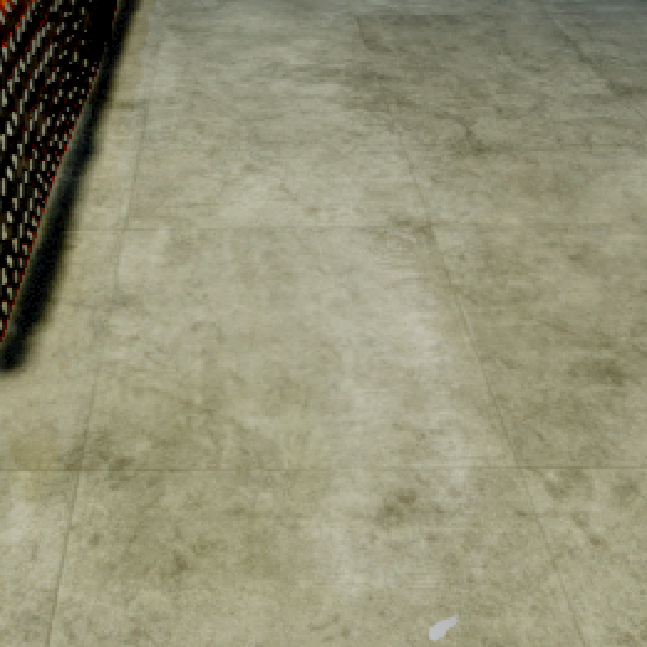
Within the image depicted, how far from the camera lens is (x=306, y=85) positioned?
4.32 m

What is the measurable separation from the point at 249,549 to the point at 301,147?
7.28ft

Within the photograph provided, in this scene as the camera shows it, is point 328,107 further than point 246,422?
Yes

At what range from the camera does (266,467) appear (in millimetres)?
2285

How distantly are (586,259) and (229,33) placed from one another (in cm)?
281

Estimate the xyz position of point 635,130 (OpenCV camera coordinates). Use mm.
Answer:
(1483, -953, 4064)

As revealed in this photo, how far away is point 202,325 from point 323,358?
44cm

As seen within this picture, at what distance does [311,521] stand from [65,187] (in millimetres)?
2010

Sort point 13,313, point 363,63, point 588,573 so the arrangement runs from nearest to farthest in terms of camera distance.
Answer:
point 588,573 → point 13,313 → point 363,63

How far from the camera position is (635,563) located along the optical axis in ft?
7.07

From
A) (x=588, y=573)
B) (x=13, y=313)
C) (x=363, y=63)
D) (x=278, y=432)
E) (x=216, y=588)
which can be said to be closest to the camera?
(x=216, y=588)

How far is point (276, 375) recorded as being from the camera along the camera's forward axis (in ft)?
8.45

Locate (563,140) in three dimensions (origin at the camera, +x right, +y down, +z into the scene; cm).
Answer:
(112, -89, 395)

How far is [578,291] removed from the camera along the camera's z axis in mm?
3026

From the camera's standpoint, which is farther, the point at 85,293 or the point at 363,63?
the point at 363,63

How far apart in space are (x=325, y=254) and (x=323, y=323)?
1.38 ft

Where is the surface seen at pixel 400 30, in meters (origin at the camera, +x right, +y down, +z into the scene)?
(0.45, -1.85, 5.01)

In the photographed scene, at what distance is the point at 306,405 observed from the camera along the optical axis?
248 cm

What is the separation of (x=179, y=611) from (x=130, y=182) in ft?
6.86

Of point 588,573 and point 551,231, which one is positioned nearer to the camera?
point 588,573

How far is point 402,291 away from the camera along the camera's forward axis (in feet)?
9.71

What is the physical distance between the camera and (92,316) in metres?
2.73

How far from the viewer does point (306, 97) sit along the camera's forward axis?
13.8 ft
